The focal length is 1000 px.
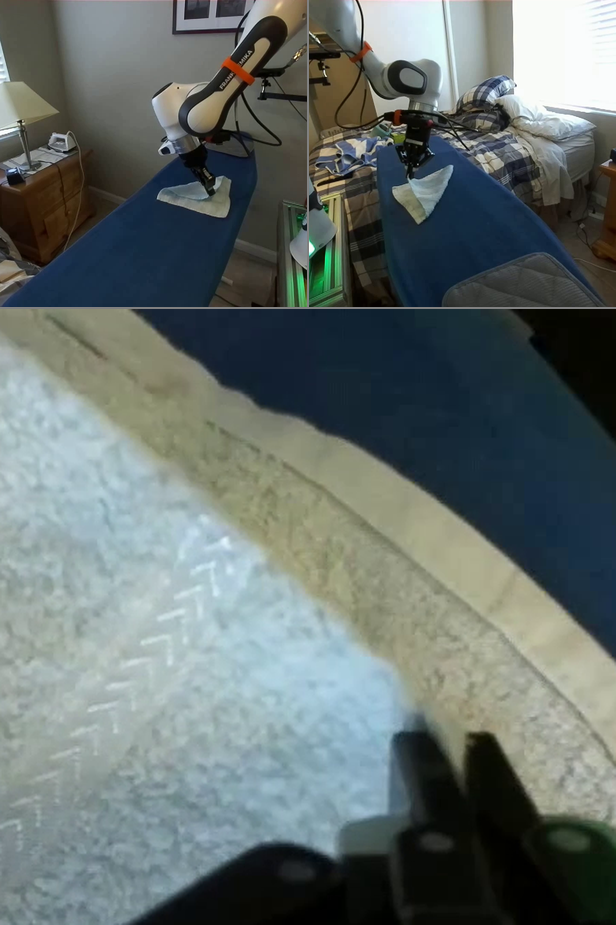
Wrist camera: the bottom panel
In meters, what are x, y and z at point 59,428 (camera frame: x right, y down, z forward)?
(-0.048, -0.036, 0.193)

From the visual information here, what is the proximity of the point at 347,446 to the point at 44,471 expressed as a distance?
0.066 meters

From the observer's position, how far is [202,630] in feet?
0.634

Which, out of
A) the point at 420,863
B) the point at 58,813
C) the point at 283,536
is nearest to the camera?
the point at 420,863

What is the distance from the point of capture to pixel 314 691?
7.50 inches

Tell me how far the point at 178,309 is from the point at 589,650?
117 mm

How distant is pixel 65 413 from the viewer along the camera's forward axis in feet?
0.633

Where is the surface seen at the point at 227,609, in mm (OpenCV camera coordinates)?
(-16, -1, 193)

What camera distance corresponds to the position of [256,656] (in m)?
0.192

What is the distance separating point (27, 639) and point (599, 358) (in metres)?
0.319

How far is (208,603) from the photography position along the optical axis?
19.3cm

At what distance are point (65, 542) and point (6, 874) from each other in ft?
0.210

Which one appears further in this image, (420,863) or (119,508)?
(119,508)

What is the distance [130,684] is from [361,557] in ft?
0.190

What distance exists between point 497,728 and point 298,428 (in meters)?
0.078

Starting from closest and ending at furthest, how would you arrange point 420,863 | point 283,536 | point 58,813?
point 420,863 < point 58,813 < point 283,536

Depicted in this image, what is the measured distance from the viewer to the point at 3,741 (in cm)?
18.8

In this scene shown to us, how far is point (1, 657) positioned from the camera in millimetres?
191

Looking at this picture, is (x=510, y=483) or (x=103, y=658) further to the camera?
(x=510, y=483)

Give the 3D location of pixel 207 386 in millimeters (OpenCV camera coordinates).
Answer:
(-22, -49, 216)

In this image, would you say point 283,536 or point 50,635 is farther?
point 283,536

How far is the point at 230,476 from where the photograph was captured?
21.2 centimetres

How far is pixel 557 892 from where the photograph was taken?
11.9cm
